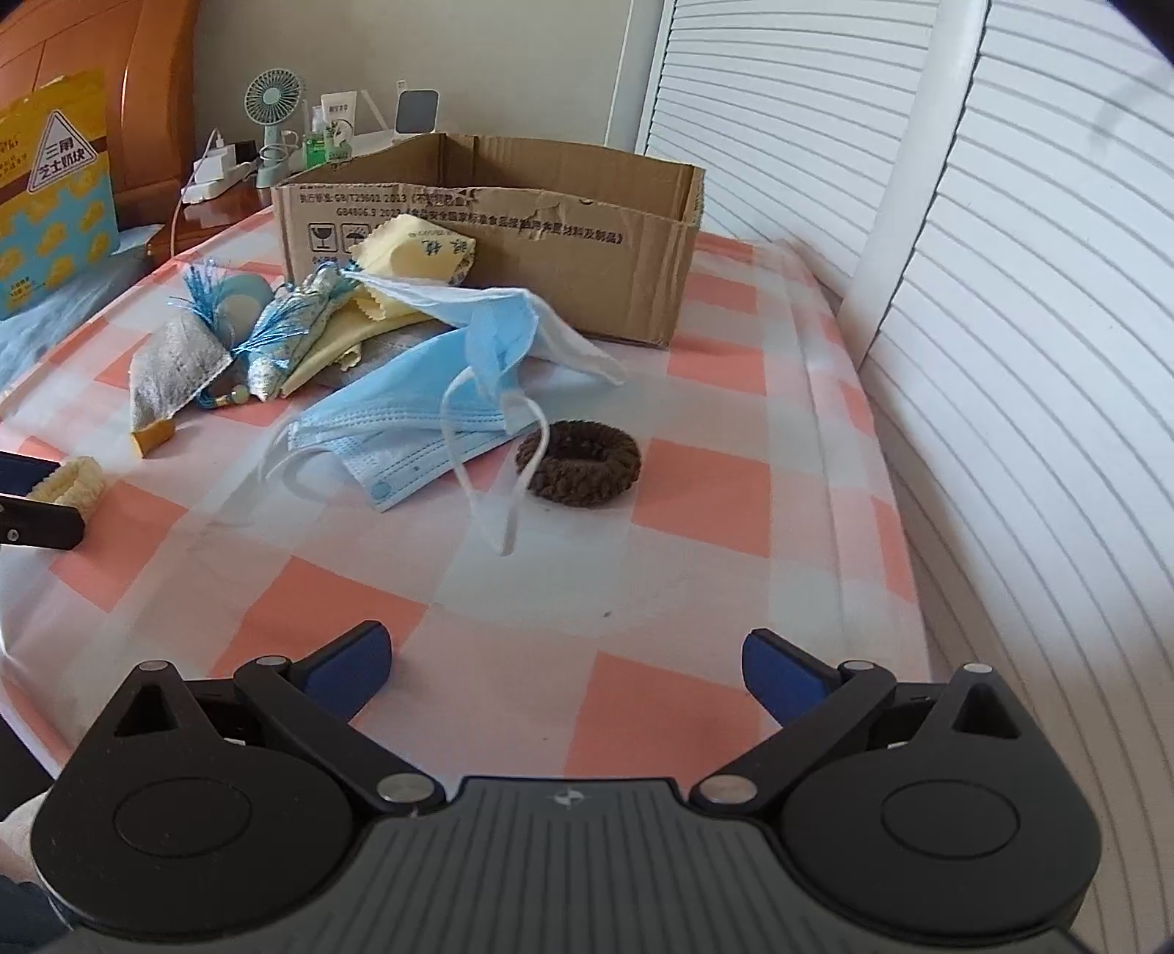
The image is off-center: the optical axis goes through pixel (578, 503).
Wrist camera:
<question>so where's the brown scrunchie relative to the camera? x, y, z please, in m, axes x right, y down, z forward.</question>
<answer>(0.008, -0.014, 0.207)</answer>
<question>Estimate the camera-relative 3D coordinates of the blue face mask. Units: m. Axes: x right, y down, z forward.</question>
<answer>(-0.058, -0.038, 0.214)</answer>
